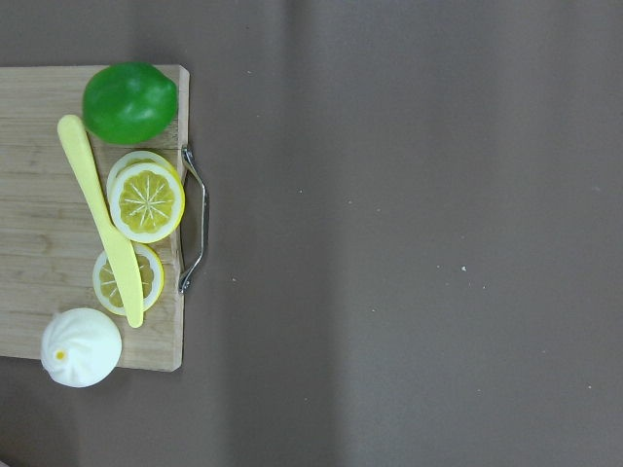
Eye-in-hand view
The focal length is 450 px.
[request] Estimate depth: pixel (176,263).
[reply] About 13.9in.
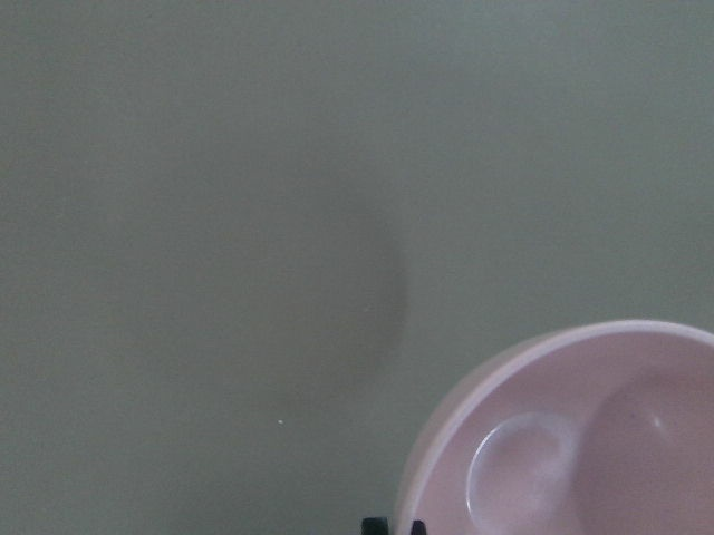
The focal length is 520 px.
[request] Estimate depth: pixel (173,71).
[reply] About 9.2in.
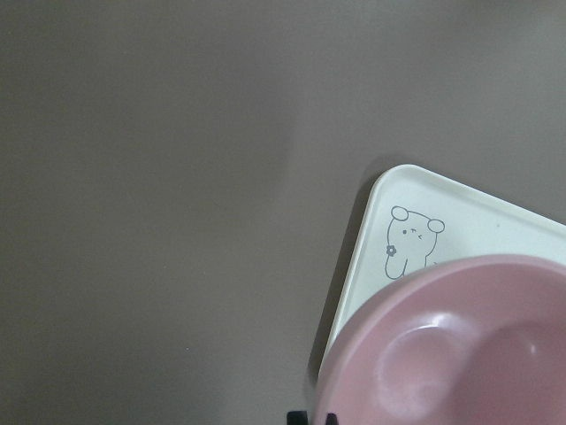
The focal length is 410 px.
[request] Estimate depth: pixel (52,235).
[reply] About 10.7in.
